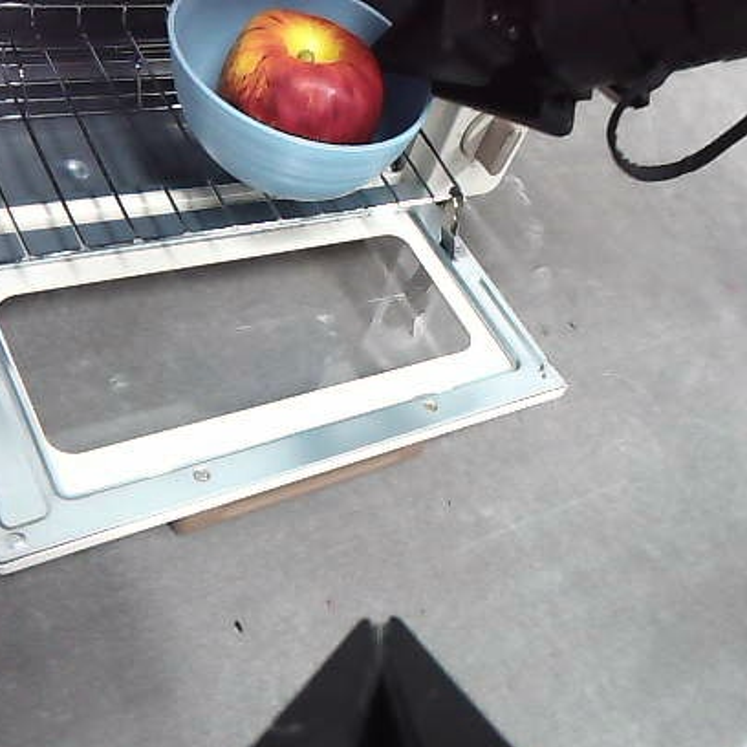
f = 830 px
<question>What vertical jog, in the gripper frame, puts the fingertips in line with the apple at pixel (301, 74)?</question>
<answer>Up 9.3 centimeters</answer>
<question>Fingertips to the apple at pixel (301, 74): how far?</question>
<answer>About 29.9 centimeters</answer>
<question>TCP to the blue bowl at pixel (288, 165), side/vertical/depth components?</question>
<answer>Left 4.2 centimeters, up 5.6 centimeters, forward 27.6 centimeters</answer>
